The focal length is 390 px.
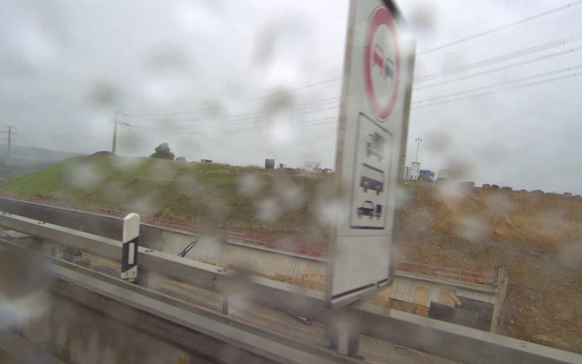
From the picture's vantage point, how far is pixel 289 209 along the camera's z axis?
54.6 m

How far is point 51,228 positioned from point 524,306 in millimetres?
44214

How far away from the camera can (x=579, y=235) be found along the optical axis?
149ft

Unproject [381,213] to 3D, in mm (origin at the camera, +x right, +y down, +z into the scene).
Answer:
(666, 225, 2829)

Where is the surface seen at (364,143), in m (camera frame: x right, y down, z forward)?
(0.46, -0.23, 2.46)

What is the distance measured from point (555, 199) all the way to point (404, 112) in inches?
2290

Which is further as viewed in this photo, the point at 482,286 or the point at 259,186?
the point at 259,186

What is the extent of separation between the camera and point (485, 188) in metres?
53.7

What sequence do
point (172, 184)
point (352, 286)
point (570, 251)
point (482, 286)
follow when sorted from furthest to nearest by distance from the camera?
point (172, 184) > point (570, 251) > point (352, 286) > point (482, 286)

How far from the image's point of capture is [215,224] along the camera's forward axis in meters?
56.8

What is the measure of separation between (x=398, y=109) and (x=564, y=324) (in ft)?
145

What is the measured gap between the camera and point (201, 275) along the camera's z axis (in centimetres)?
5085

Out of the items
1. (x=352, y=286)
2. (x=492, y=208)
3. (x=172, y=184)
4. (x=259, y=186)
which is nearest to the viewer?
(x=352, y=286)

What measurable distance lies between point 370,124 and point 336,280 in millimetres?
38525

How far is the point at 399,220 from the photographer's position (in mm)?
3172

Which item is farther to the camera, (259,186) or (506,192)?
(259,186)

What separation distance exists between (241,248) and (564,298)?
3546 cm

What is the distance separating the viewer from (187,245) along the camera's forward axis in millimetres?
54089

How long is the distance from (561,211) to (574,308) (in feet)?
50.2

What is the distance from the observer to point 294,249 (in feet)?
140

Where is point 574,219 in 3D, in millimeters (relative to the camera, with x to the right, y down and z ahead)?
(34886, 4525, 47560)

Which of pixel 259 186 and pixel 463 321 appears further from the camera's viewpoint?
pixel 259 186

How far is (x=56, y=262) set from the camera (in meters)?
16.7
